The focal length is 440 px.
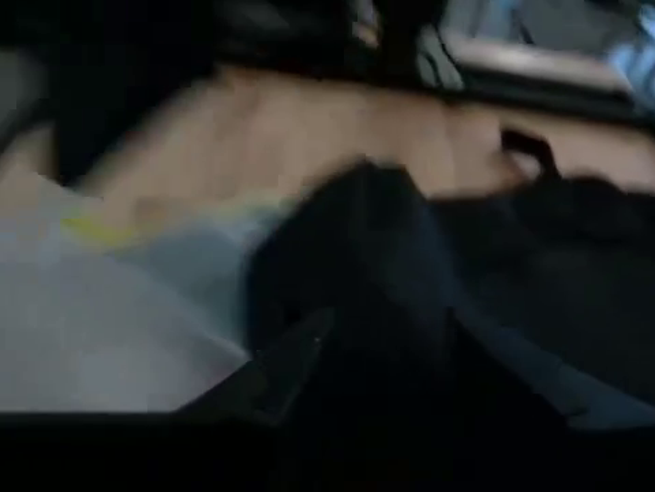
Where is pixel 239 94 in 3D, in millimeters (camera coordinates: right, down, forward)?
(-98, -169, 499)

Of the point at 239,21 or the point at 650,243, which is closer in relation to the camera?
the point at 239,21

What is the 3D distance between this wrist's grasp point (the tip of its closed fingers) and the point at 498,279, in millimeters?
242

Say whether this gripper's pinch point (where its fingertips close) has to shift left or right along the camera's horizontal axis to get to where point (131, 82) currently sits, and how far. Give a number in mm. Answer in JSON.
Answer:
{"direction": "left", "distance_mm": 90}

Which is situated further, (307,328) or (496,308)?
(496,308)

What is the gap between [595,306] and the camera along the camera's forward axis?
1.036 ft

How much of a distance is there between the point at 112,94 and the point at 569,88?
0.535m

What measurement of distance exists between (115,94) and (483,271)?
264mm

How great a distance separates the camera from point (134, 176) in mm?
405

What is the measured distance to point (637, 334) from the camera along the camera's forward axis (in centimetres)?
30.5

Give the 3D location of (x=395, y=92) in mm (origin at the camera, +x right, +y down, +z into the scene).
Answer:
(82, -187, 536)

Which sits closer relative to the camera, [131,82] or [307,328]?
[307,328]

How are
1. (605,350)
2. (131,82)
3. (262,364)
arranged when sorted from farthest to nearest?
(605,350) → (131,82) → (262,364)

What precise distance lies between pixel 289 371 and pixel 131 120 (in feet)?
0.461

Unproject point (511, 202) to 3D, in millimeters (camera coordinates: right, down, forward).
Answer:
(160, -37, 379)

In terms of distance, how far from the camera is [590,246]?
356mm

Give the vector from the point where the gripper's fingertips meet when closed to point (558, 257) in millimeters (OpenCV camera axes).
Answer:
(169, -10, 235)

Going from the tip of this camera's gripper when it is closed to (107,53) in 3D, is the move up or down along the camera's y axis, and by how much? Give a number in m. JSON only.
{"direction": "up", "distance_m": 0.092}

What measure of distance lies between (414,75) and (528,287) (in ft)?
1.052

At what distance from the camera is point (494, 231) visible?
0.356 meters

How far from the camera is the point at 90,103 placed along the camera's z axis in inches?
6.60

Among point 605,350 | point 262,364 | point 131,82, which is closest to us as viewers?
point 262,364

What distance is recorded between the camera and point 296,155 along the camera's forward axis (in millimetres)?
447

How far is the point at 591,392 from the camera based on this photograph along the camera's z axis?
6.3 centimetres

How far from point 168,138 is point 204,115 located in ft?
0.164

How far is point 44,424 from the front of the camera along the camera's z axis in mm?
36

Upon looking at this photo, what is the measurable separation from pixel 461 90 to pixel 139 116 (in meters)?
0.440
